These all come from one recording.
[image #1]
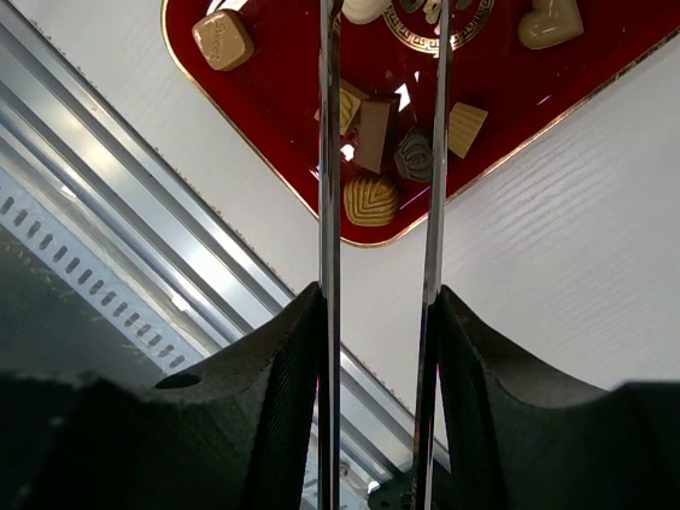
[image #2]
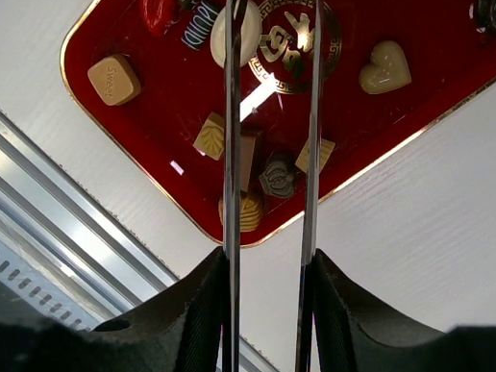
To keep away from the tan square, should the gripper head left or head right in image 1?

left

